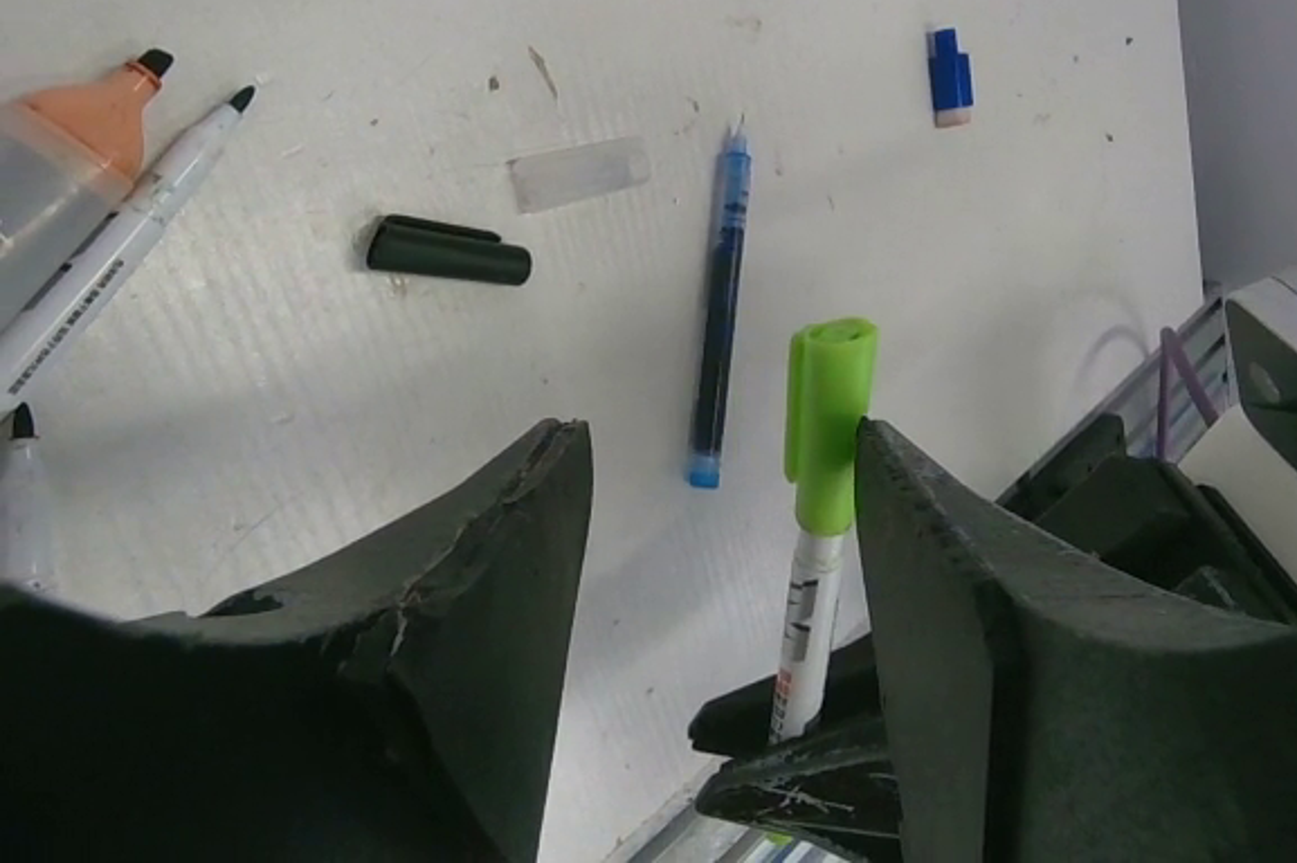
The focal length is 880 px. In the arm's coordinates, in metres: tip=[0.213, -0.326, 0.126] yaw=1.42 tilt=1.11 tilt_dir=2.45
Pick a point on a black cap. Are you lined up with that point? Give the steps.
Black cap: pixel (407, 246)
Spot straight below the gripper: (425, 403)
Error right in the picture ≈ -0.010 m
Error up in the picture ≈ 0.039 m
Picture right, in the arm's axes = (cos(yaw), sin(yaw)) = (cos(1.42), sin(1.42)) = (0.150, 0.989)
Picture up, in the arm's axes = (-sin(yaw), cos(yaw)) = (-0.989, 0.150)
Move = error right × picture right + error up × picture up = -0.010 × (0.150, 0.989) + 0.039 × (-0.989, 0.150) = (-0.040, -0.004) m
Goal = tip + move = (0.213, -0.326) + (-0.040, -0.004) = (0.173, -0.330) m
Distance to move = √((-0.040)² + (-0.004)²) = 0.040 m
Lined up (within 0.02 m)? 0.040 ≥ 0.02, so no
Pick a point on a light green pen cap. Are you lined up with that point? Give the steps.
Light green pen cap: pixel (832, 356)
Spot straight below the gripper: (425, 403)
Error right in the picture ≈ 0.006 m
Error up in the picture ≈ 0.014 m
Picture right, in the arm's axes = (cos(yaw), sin(yaw)) = (cos(1.42), sin(1.42)) = (0.150, 0.989)
Picture up, in the arm's axes = (-sin(yaw), cos(yaw)) = (-0.989, 0.150)
Move = error right × picture right + error up × picture up = 0.006 × (0.150, 0.989) + 0.014 × (-0.989, 0.150) = (-0.013, 0.008) m
Goal = tip + move = (0.213, -0.326) + (-0.013, 0.008) = (0.200, -0.318) m
Distance to move = √((-0.013)² + 0.008²) = 0.015 m
Lined up (within 0.02 m)? 0.015 < 0.02, so yes
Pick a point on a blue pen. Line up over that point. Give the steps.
Blue pen: pixel (706, 437)
Spot straight below the gripper: (425, 403)
Error right in the picture ≈ 0.092 m
Error up in the picture ≈ -0.015 m
Picture right, in the arm's axes = (cos(yaw), sin(yaw)) = (cos(1.42), sin(1.42)) = (0.150, 0.989)
Picture up, in the arm's axes = (-sin(yaw), cos(yaw)) = (-0.989, 0.150)
Move = error right × picture right + error up × picture up = 0.092 × (0.150, 0.989) + (-0.015) × (-0.989, 0.150) = (0.029, 0.089) m
Goal = tip + move = (0.213, -0.326) + (0.029, 0.089) = (0.242, -0.237) m
Distance to move = √(0.029² + 0.089²) = 0.094 m
Lined up already (within 0.02 m)? 0.094 ≥ 0.02, so no
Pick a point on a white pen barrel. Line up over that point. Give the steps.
White pen barrel: pixel (812, 605)
Spot straight below the gripper: (425, 403)
Error right in the picture ≈ 0.026 m
Error up in the picture ≈ -0.034 m
Picture right, in the arm's axes = (cos(yaw), sin(yaw)) = (cos(1.42), sin(1.42)) = (0.150, 0.989)
Picture up, in the arm's axes = (-sin(yaw), cos(yaw)) = (-0.989, 0.150)
Move = error right × picture right + error up × picture up = 0.026 × (0.150, 0.989) + (-0.034) × (-0.989, 0.150) = (0.038, 0.021) m
Goal = tip + move = (0.213, -0.326) + (0.038, 0.021) = (0.251, -0.305) m
Distance to move = √(0.038² + 0.021²) = 0.043 m
Lined up already (within 0.02 m)? 0.043 ≥ 0.02, so no
